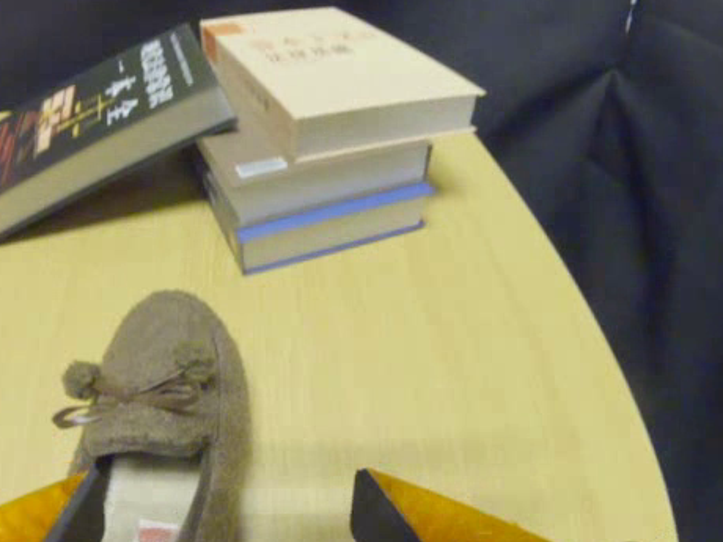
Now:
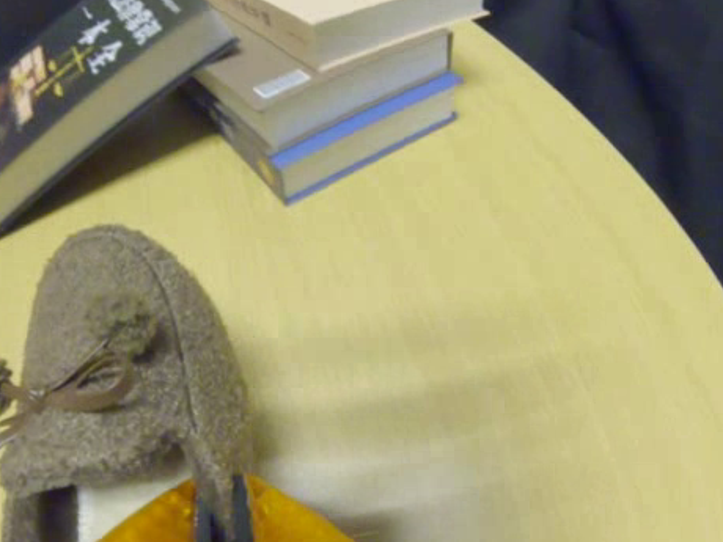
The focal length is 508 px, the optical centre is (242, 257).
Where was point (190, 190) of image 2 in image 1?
[166, 244]
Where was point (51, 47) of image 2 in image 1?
[82, 90]
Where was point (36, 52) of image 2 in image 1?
[69, 91]
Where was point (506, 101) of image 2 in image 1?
[476, 218]
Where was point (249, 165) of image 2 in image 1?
[222, 233]
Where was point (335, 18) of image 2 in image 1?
[320, 115]
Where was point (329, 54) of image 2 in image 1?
[307, 148]
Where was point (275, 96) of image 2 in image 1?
[252, 177]
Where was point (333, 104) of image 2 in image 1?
[306, 192]
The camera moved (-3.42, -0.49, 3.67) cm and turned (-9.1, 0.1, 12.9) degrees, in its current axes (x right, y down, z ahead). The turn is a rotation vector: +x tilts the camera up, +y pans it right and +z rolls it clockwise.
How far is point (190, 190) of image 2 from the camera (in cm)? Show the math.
Same point in image 1: (166, 244)
Lens distortion: too large to triangulate
Estimated depth ≈ 37.5 cm
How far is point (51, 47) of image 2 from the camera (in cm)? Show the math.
Same point in image 1: (82, 90)
Lens distortion: too large to triangulate
Estimated depth ≈ 37.7 cm
